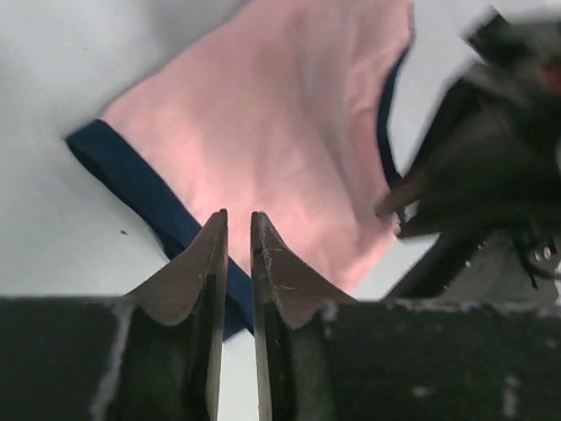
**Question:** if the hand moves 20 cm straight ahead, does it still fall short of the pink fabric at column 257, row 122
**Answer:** no

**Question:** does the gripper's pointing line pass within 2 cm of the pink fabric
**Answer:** no

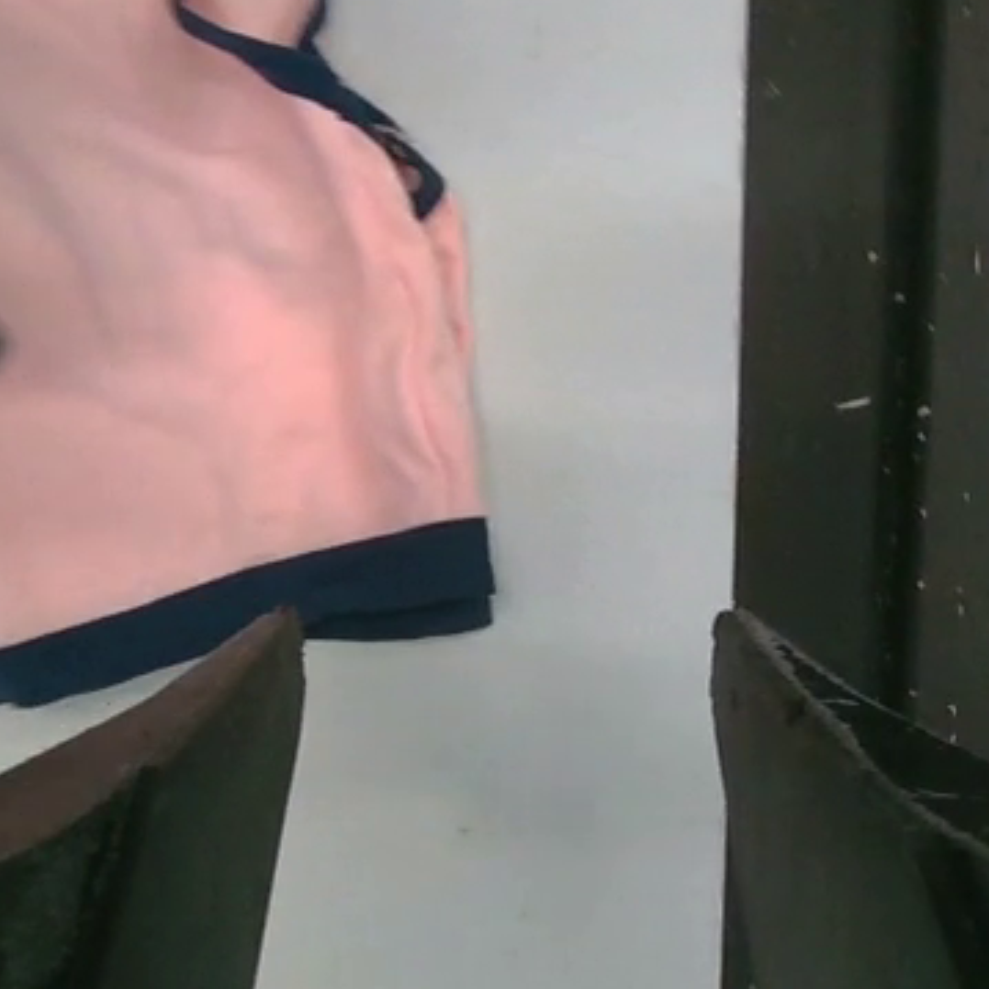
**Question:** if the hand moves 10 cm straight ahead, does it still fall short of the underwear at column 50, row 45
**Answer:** yes

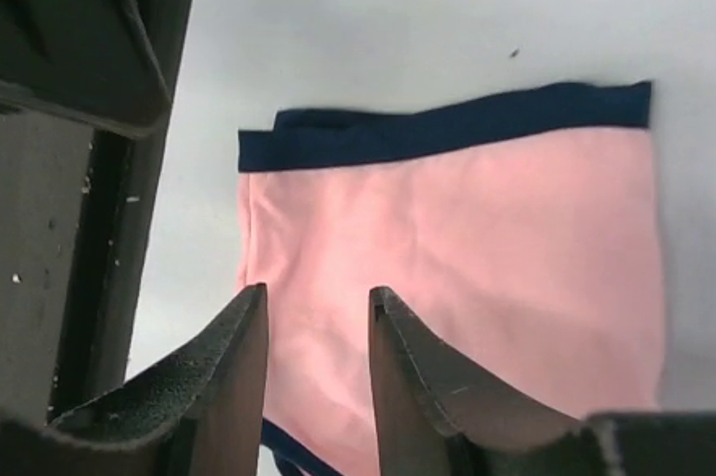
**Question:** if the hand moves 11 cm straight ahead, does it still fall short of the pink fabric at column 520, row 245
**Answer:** no

